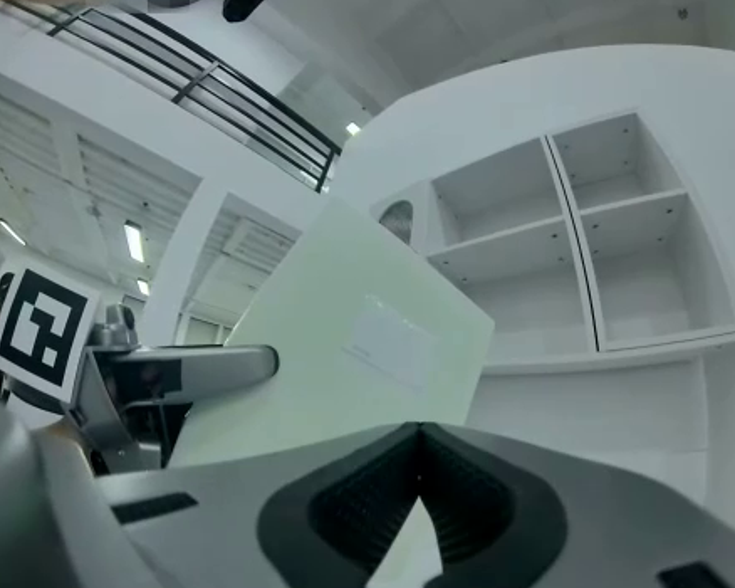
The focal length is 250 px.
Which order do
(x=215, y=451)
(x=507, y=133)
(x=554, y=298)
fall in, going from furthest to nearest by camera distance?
(x=507, y=133) > (x=554, y=298) > (x=215, y=451)

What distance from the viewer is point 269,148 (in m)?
2.188

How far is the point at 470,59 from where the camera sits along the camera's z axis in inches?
111.78

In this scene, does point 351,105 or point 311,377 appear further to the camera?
point 351,105

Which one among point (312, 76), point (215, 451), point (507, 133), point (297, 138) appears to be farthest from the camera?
point (312, 76)

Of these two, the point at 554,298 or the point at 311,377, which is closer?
the point at 311,377

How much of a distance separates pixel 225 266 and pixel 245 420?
368.7 cm

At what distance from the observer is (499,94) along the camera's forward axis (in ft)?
3.656

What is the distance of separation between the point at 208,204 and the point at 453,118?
1718 mm

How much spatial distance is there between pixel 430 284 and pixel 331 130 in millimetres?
4316

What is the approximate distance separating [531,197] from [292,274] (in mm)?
909

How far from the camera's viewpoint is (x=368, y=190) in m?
1.689

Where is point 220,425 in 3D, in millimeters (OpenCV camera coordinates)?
(-101, 87, 153)

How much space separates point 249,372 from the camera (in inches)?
6.42

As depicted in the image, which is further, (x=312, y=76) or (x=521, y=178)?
(x=312, y=76)

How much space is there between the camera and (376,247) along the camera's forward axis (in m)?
0.237

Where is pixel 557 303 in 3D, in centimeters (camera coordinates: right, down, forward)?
(53.9, 2.8, 59.5)

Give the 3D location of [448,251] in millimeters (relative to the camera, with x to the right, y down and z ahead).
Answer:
(222, -119, 667)

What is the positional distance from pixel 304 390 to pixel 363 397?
47 mm

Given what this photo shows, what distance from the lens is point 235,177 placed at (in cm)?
174.0

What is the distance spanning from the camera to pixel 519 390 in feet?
1.982

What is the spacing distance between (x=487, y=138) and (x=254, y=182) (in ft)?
5.425

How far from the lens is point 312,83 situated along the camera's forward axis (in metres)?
3.051
